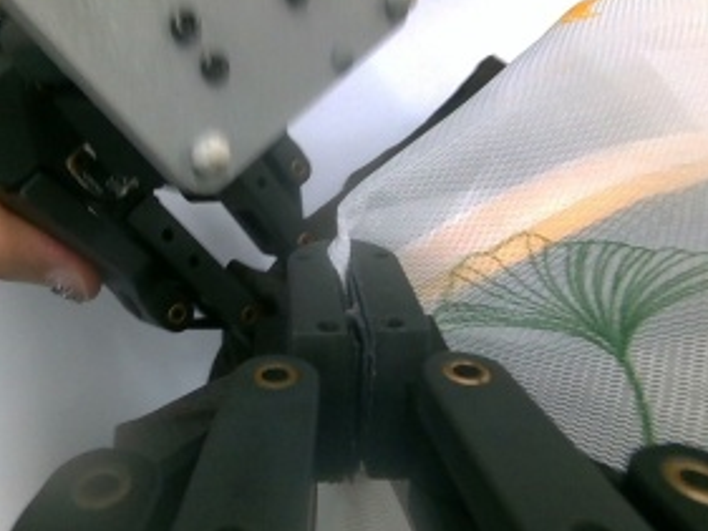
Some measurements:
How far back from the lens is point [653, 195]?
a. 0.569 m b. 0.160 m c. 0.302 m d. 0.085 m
b.
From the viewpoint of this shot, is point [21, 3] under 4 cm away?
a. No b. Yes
a.
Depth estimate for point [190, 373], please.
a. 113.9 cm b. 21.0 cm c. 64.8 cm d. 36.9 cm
b.
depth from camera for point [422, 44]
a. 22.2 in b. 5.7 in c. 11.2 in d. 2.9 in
c.
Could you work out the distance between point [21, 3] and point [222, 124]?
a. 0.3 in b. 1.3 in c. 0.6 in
b.
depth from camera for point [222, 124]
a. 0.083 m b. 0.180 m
a.
